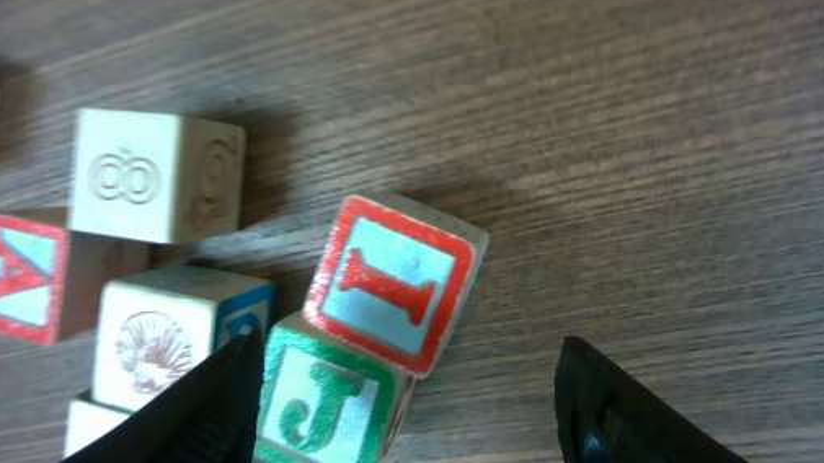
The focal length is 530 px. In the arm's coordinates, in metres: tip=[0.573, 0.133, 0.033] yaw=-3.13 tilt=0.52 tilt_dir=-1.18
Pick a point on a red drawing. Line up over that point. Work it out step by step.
Red drawing: at (361, 277)
Where the gripper would land: (422, 342)
Error right in the image ≈ -0.013 m
Error up in the image ≈ 0.013 m
Image right, in the arm's axes = (cos(yaw), sin(yaw)) = (cos(-3.13), sin(-3.13)) = (-1.000, -0.012)
Image up, in the arm's axes = (-sin(yaw), cos(yaw)) = (0.012, -1.000)
Move = error right · image right + error up · image up = -0.013 · (-1.000, -0.012) + 0.013 · (0.012, -1.000) = (0.013, -0.013) m
Target = tip + move = (0.573, 0.133) + (0.013, -0.013) = (0.586, 0.120) m
Distance to move = √(0.013² + (-0.013)²) = 0.018 m
Lined up before the move (within 0.02 m)? 0.018 < 0.02, so yes
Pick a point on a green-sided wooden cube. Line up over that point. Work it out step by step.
Green-sided wooden cube: at (336, 395)
Where the gripper would land: (422, 342)
Error right in the image ≈ -0.018 m
Error up in the image ≈ -0.012 m
Image right, in the arm's axes = (cos(yaw), sin(yaw)) = (cos(-3.13), sin(-3.13)) = (-1.000, -0.012)
Image up, in the arm's axes = (-sin(yaw), cos(yaw)) = (0.012, -1.000)
Move = error right · image right + error up · image up = -0.018 · (-1.000, -0.012) + (-0.012) · (0.012, -1.000) = (0.018, 0.012) m
Target = tip + move = (0.573, 0.133) + (0.018, 0.012) = (0.591, 0.145) m
Distance to move = √(0.018² + 0.012²) = 0.022 m
Lined up before the move (within 0.02 m)? 0.022 ≥ 0.02, so no
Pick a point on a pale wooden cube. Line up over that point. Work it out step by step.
Pale wooden cube: at (159, 162)
Where the gripper would land: (422, 342)
Error right in the image ≈ -0.064 m
Error up in the image ≈ 0.038 m
Image right, in the arm's axes = (cos(yaw), sin(yaw)) = (cos(-3.13), sin(-3.13)) = (-1.000, -0.012)
Image up, in the arm's axes = (-sin(yaw), cos(yaw)) = (0.012, -1.000)
Move = error right · image right + error up · image up = -0.064 · (-1.000, -0.012) + 0.038 · (0.012, -1.000) = (0.064, -0.037) m
Target = tip + move = (0.573, 0.133) + (0.064, -0.037) = (0.637, 0.096) m
Distance to move = √(0.064² + (-0.037)²) = 0.074 m
Lined up before the move (within 0.02 m)? 0.074 ≥ 0.02, so no
